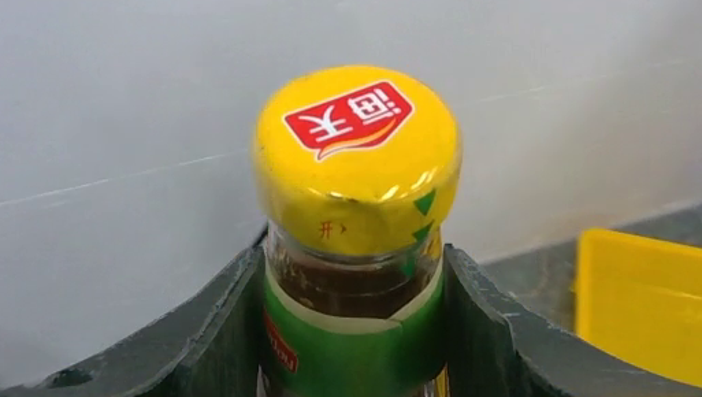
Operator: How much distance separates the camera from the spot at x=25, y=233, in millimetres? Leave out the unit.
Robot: 446
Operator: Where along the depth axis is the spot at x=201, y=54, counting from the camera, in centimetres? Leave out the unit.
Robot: 38.1
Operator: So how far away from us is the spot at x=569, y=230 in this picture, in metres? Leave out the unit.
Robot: 0.670
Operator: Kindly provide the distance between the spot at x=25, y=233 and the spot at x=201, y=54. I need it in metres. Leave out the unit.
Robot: 0.201
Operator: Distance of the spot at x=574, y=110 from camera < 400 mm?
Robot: No.
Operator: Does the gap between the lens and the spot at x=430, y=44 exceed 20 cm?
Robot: Yes.
